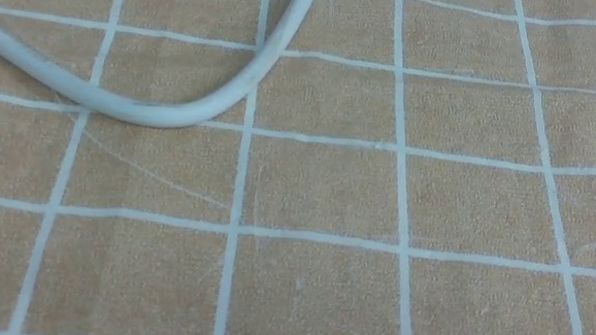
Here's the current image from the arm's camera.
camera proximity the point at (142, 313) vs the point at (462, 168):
point at (142, 313)
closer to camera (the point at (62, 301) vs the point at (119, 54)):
point at (62, 301)
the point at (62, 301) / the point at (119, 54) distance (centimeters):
9.1
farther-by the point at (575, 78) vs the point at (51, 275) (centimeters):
9.7
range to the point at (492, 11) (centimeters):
35.0
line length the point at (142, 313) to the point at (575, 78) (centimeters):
18.4
